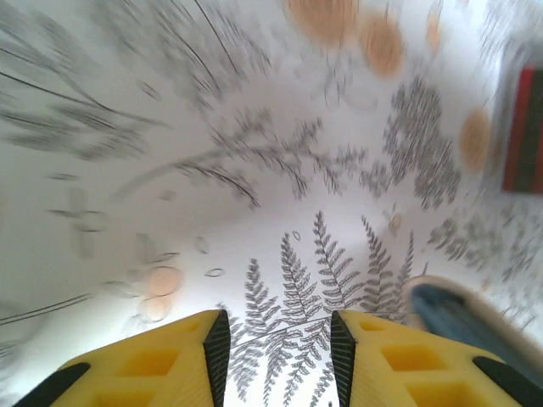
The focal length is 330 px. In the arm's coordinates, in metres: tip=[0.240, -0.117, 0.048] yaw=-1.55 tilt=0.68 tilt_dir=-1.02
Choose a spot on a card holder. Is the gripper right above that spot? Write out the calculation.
Card holder: at (458, 315)
Where the gripper would land: (221, 283)
Error right in the image ≈ 0.077 m
Error up in the image ≈ -0.015 m
Image right, in the arm's axes = (cos(yaw), sin(yaw)) = (cos(-1.55), sin(-1.55)) = (0.021, -1.000)
Image up, in the arm's axes = (-sin(yaw), cos(yaw)) = (1.000, 0.021)
Move = error right * image right + error up * image up = 0.077 * (0.021, -1.000) + (-0.015) * (1.000, 0.021) = (-0.013, -0.077) m
New position = tip + move = (0.240, -0.117) + (-0.013, -0.077) = (0.227, -0.194) m
Length of the move = sqrt((-0.013)^2 + (-0.077)^2) = 0.078 m
Lined up (within 0.02 m)? 0.078 >= 0.02, so no
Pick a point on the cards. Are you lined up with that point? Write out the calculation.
Cards: at (522, 131)
Where the gripper would land: (221, 283)
Error right in the image ≈ 0.212 m
Error up in the image ≈ 0.063 m
Image right, in the arm's axes = (cos(yaw), sin(yaw)) = (cos(-1.55), sin(-1.55)) = (0.021, -1.000)
Image up, in the arm's axes = (-sin(yaw), cos(yaw)) = (1.000, 0.021)
Move = error right * image right + error up * image up = 0.212 * (0.021, -1.000) + 0.063 * (1.000, 0.021) = (0.067, -0.211) m
New position = tip + move = (0.240, -0.117) + (0.067, -0.211) = (0.307, -0.328) m
Length of the move = sqrt(0.067^2 + (-0.211)^2) = 0.221 m
Lined up (within 0.02 m)? 0.221 >= 0.02, so no
